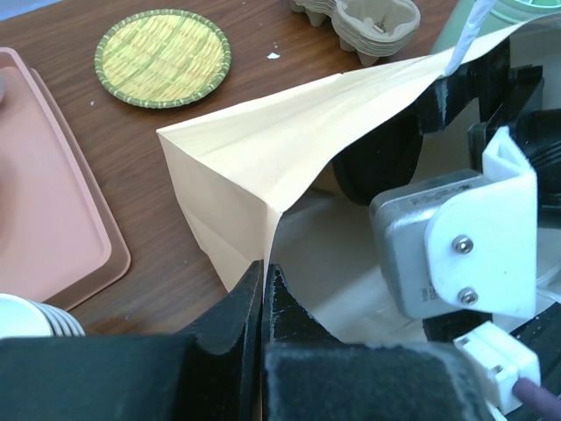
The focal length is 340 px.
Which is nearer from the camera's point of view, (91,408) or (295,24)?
(91,408)

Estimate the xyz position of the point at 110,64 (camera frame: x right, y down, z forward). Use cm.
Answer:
(-23.5, -19.8, 45.1)

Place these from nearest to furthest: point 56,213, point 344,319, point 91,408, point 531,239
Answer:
point 91,408 < point 531,239 < point 344,319 < point 56,213

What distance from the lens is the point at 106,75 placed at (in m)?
0.441

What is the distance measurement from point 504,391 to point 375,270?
25.3 cm

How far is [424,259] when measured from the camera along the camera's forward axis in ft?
0.341

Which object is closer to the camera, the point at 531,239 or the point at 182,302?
the point at 531,239

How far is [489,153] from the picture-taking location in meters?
0.114

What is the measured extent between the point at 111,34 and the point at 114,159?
0.190 meters

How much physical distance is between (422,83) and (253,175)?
80 mm

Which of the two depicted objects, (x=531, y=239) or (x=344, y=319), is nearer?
(x=531, y=239)

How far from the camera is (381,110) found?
0.141 meters

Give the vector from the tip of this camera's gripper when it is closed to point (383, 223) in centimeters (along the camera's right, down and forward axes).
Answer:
(3.9, -2.1, -4.1)

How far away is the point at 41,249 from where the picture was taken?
34.6 cm

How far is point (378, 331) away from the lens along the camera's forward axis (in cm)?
32.4

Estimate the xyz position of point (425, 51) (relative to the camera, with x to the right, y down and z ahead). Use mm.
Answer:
(220, -255, 534)

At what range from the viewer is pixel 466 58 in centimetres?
15.2

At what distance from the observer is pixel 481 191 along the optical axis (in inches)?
3.72

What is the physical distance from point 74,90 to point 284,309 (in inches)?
19.43

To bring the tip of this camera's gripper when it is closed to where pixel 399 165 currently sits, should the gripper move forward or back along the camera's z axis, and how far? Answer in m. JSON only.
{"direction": "forward", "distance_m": 0.117}

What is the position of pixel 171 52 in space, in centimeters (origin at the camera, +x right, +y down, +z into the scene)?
(-16.1, -22.6, 47.7)

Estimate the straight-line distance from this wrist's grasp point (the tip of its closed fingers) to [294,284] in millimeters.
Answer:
197

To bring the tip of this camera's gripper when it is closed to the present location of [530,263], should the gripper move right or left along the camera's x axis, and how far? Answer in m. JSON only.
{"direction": "right", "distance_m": 0.081}

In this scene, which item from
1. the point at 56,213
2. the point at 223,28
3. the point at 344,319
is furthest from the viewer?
the point at 223,28

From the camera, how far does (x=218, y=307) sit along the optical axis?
0.094m

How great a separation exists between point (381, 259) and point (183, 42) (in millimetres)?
483
